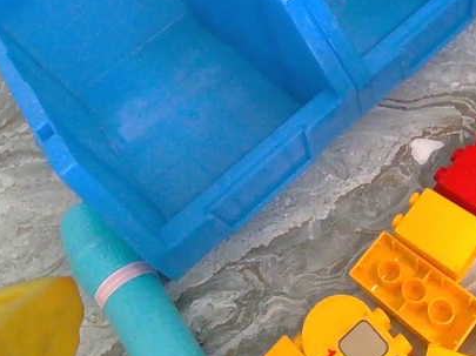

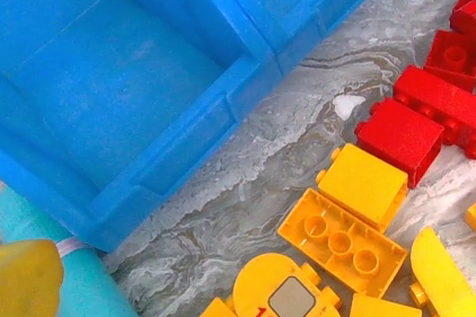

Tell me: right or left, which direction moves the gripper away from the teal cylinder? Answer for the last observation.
Right.
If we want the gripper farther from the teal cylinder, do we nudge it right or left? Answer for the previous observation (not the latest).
Right.
